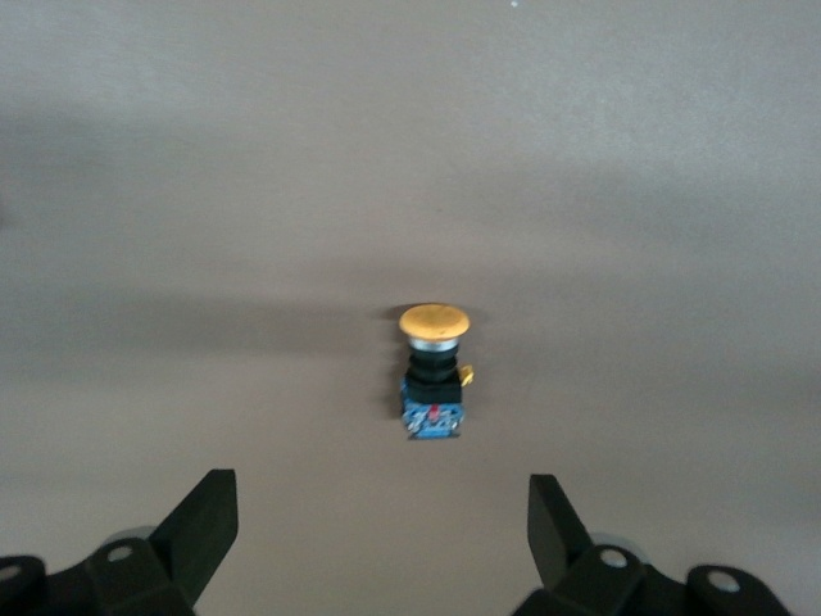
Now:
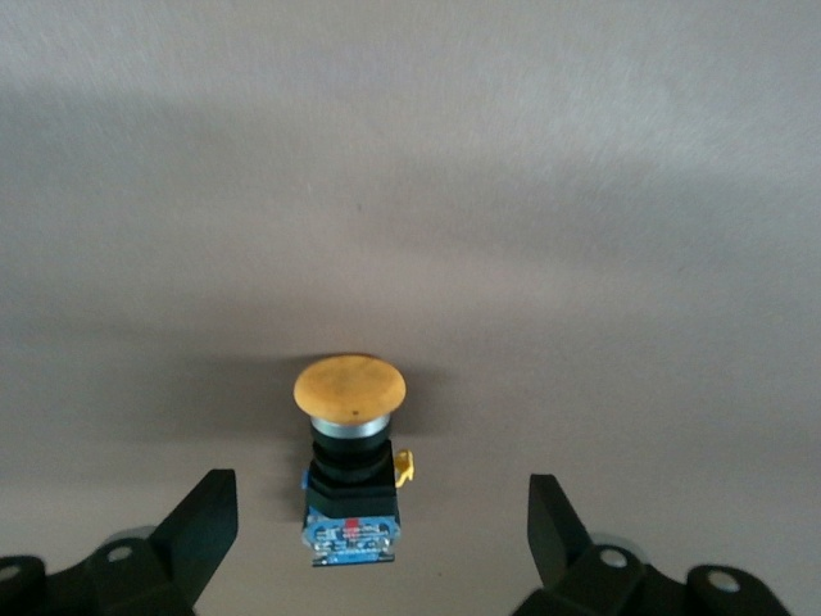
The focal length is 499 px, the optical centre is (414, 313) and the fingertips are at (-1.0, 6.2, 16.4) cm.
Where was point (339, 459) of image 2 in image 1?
[427, 365]
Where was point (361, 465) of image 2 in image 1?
[441, 369]
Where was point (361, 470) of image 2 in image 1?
[441, 373]
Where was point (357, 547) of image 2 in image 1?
[436, 426]
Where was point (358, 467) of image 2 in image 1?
[440, 371]
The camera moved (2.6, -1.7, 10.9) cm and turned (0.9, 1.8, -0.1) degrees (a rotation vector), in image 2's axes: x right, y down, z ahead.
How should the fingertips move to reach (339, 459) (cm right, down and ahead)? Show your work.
In image 1: (427, 365)
Lens distortion: small
With the camera's turn undone = (427, 365) rotated by (-0.9, -1.8, 0.1) degrees = (411, 373)
Parallax in y = 373 - 459 = -86 px
Pixels from centre = 373 - 313 = 60 px
Depth = (focal length * move down - pixels from centre * move ahead) / parallax = (499 * (-1.7) - 60 * 10.9) / (-86) = (-848.3 - 654) / (-86) = -1502.3 / (-86) = 17.5 cm
Right of the camera = (x - centre x) * depth / focal length = (339 - 414) * 17.5 / 499 = -2.6 cm
Down from the camera = (y - centre y) * depth / focal length = (459 - 313) * 17.5 / 499 = 5.1 cm
From the fingertips = (right, down, depth) - fingertips = (-2.6, 5.1, 17.5) - (-1.0, 6.2, 16.4) = (-1.6, -1.1, 1.1) cm
If I closed now, would that point be between the fingertips? maybe
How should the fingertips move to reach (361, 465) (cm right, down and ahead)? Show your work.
In image 1: (441, 369)
Lens distortion: small
With the camera's turn undone = (441, 369) rotated by (-0.9, -1.8, 0.1) degrees = (425, 377)
Parallax in y = 377 - 465 = -88 px
Pixels from centre = 377 - 313 = 64 px
Depth = (focal length * move down - pixels from centre * move ahead) / parallax = (499 * (-1.7) - 64 * 10.9) / (-88) = (-848.3 - 697.6) / (-88) = -1545.9 / (-88) = 17.6 cm
Right of the camera = (x - centre x) * depth / focal length = (361 - 414) * 17.6 / 499 = -1.9 cm
Down from the camera = (y - centre y) * depth / focal length = (465 - 313) * 17.6 / 499 = 5.4 cm
From the fingertips = (right, down, depth) - fingertips = (-1.9, 5.4, 17.6) - (-1.0, 6.2, 16.4) = (-0.9, -0.8, 1.2) cm
If I closed now, would that point be between the fingertips? maybe
